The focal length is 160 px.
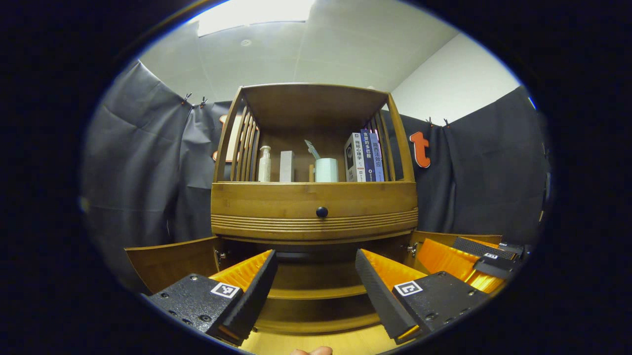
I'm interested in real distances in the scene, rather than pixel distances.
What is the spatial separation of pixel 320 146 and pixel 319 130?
8.0cm

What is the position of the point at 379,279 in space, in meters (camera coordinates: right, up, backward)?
(0.043, -0.077, -0.079)

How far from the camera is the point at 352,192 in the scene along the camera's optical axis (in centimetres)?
30.8

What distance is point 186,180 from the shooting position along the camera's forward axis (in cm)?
55.9

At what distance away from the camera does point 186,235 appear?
0.492m

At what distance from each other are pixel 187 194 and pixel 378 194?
75.5cm

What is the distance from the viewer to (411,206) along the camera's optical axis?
12.23 inches

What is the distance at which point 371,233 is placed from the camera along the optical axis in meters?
0.297

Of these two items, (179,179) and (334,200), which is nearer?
(334,200)

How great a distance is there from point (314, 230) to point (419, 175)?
691mm

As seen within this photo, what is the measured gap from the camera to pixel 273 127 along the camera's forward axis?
1.985 feet

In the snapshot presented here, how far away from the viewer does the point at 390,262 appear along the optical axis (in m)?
0.097

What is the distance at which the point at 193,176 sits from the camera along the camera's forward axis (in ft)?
1.912

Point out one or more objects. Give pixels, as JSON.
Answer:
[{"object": "shoe cabinet", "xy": [314, 207]}]

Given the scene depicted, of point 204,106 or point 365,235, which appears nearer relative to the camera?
point 365,235

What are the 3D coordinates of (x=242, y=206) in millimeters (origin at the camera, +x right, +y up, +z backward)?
(-146, -63, -290)

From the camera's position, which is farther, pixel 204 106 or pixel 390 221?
pixel 204 106

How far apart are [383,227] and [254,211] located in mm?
269
